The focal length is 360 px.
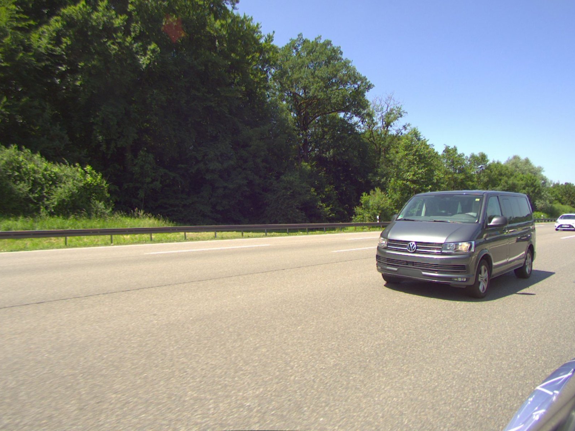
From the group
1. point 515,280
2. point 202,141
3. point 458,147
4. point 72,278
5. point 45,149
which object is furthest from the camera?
point 458,147

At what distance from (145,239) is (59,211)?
18.9ft

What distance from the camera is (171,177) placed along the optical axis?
107ft

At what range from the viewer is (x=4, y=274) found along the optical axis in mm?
7937

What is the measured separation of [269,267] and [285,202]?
2694cm

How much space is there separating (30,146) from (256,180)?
62.0ft

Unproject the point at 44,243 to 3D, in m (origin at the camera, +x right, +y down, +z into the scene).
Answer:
(-11.53, 1.28, 16.15)

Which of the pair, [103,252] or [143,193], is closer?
[103,252]

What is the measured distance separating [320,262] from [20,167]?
18165mm

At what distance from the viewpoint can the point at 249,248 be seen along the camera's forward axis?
47.6ft

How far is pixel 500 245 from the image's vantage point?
712 centimetres

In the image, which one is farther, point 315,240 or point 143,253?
point 315,240

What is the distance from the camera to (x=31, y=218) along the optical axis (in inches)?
694

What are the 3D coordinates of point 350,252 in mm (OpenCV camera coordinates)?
(2261, 1289, 13107)

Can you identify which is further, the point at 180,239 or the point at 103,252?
the point at 180,239

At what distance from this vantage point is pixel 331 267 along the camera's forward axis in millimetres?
9467

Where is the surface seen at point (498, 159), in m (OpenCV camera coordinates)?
(41.42, -10.66, 73.45)

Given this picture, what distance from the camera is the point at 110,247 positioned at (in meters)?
14.9

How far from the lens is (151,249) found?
556 inches

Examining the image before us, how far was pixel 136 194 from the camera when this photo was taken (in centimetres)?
3185

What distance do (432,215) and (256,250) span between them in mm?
7031

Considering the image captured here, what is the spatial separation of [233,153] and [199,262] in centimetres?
2553

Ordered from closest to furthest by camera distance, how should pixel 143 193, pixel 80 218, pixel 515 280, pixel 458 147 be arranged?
pixel 515 280, pixel 80 218, pixel 143 193, pixel 458 147
